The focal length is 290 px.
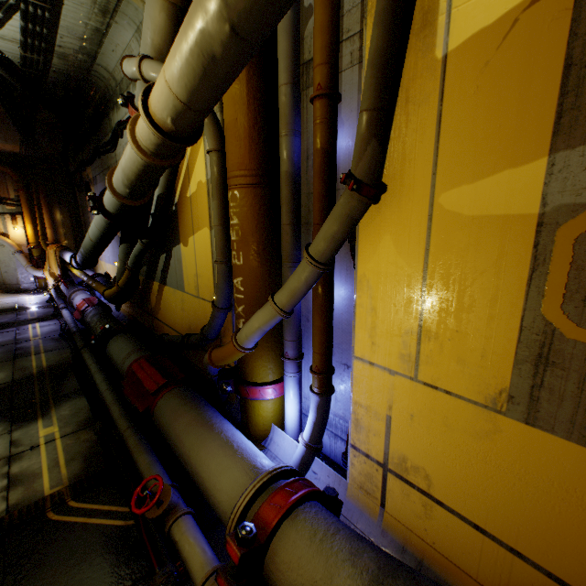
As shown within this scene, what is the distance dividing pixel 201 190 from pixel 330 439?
4389mm

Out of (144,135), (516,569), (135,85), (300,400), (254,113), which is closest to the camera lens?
(516,569)

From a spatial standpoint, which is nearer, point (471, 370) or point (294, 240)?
point (471, 370)

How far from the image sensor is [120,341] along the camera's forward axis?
670 centimetres

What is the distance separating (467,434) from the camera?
230cm

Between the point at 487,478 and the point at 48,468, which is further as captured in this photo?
the point at 48,468

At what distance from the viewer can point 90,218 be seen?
12938mm

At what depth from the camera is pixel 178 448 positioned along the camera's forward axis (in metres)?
3.81

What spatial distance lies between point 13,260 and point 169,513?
1901 cm

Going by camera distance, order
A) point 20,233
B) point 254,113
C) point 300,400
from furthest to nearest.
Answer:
point 20,233, point 300,400, point 254,113

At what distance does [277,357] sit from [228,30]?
3532mm

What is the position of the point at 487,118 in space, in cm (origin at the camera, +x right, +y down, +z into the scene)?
(126, -113, 190)

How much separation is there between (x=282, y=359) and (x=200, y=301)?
2.44 metres

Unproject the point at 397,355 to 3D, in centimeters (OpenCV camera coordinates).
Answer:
(95, 57, 265)

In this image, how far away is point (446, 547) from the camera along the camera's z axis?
2.59m

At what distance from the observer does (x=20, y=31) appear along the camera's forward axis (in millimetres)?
5758

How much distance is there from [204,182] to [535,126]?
4284 millimetres

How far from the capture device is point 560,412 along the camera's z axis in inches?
73.0

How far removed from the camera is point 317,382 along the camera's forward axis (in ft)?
11.7

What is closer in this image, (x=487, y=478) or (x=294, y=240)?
(x=487, y=478)

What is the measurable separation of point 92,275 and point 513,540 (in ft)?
41.7

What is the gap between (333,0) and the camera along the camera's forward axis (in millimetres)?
2707

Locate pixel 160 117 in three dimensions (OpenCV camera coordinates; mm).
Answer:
(-1285, -1703, 2846)
